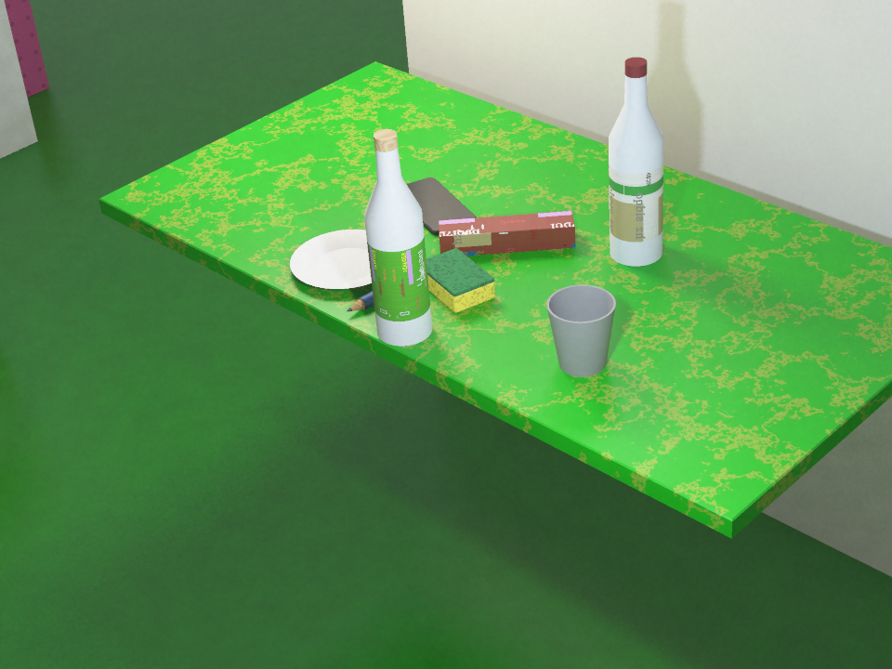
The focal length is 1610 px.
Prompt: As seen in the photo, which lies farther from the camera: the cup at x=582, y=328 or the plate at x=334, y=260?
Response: plate

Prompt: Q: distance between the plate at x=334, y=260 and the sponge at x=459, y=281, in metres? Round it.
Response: 0.2

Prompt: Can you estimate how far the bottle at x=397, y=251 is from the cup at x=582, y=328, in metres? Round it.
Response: 0.3

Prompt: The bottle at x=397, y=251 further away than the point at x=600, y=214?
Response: No

